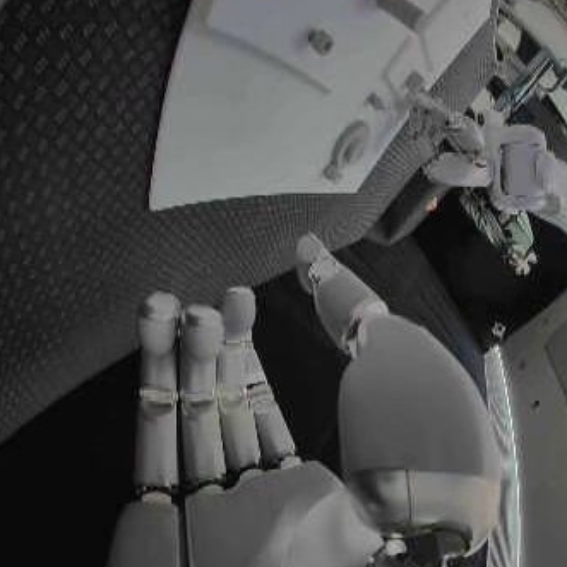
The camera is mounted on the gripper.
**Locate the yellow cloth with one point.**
not found

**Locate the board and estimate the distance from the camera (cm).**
(264, 84), 15.7 centimetres

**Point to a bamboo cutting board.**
not in this picture

